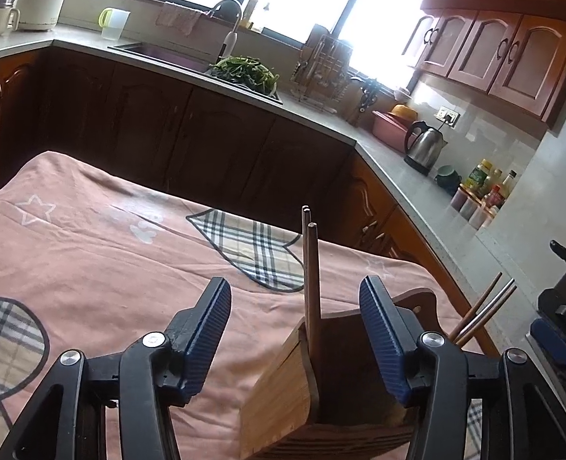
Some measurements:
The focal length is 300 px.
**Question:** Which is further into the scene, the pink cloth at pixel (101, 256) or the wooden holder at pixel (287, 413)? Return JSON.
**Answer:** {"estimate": "pink cloth"}

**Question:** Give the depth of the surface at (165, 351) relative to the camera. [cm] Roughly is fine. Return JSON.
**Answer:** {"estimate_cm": 8}

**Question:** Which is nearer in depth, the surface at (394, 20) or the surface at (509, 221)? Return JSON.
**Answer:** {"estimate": "surface at (509, 221)"}

